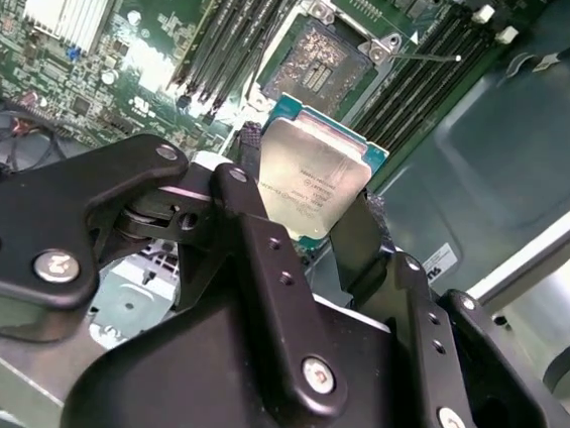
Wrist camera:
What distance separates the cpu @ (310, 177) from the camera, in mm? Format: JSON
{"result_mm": 148}
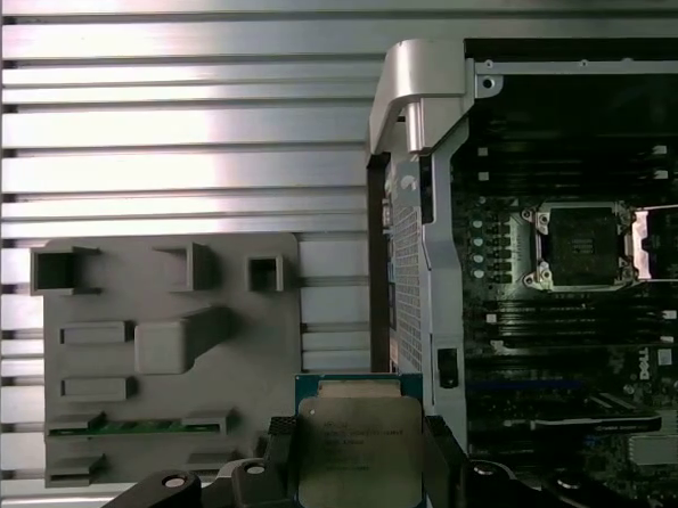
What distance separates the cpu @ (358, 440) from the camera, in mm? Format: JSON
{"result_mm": 152}
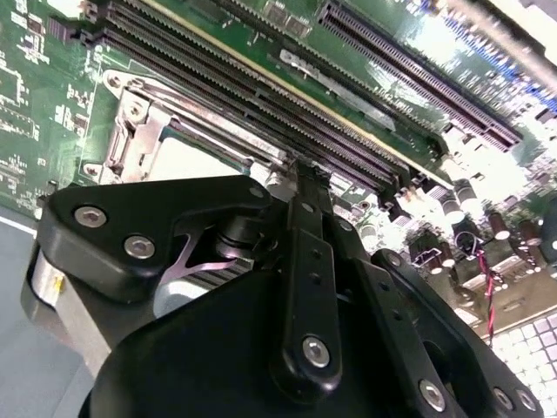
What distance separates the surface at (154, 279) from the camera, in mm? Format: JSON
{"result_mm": 71}
